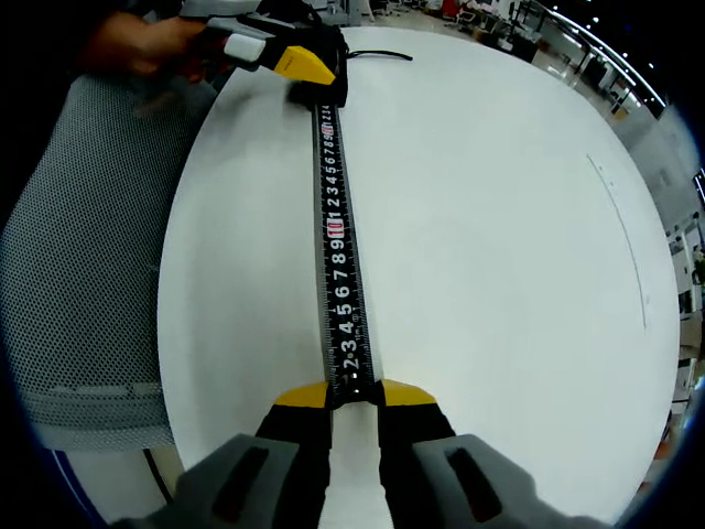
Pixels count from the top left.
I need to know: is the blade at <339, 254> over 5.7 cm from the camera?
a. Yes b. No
a
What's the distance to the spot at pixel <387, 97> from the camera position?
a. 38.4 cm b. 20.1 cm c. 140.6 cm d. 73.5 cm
b
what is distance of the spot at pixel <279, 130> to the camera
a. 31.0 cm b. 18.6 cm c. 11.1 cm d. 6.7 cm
b
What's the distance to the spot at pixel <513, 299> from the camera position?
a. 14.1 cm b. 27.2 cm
a
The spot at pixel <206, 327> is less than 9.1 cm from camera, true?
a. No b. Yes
a
